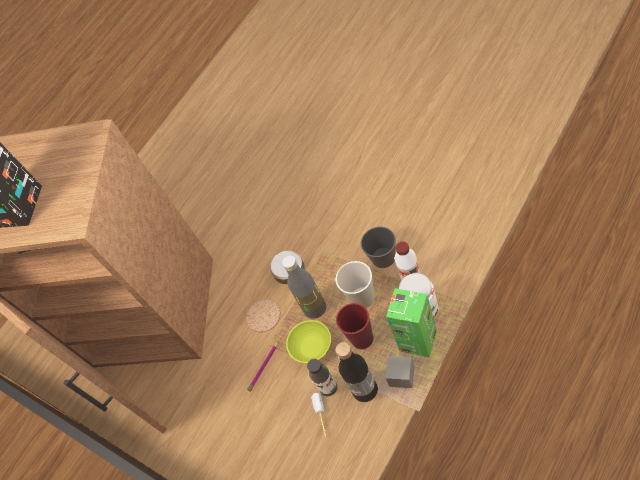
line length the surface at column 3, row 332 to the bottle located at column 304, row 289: 0.9 m
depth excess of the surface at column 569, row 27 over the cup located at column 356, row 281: 0.3 m
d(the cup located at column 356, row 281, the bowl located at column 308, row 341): 0.2 m
